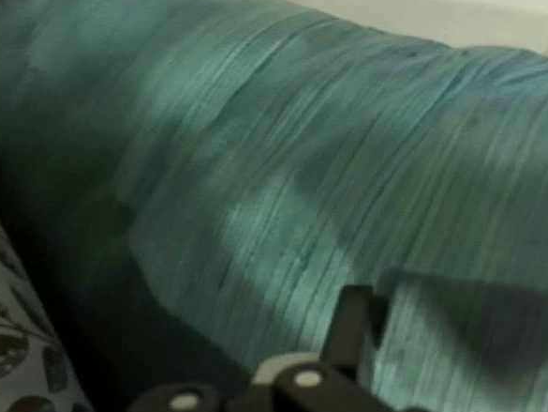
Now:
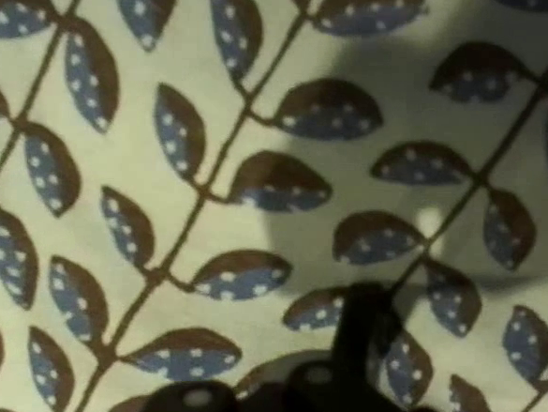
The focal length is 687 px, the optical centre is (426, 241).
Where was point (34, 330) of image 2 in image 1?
out of view
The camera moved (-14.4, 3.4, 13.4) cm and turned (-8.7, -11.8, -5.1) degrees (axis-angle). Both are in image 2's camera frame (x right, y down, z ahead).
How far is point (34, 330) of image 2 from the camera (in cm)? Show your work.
Same point in image 1: out of view, so can't triangulate
Depth by eye ≈ 17.5 cm
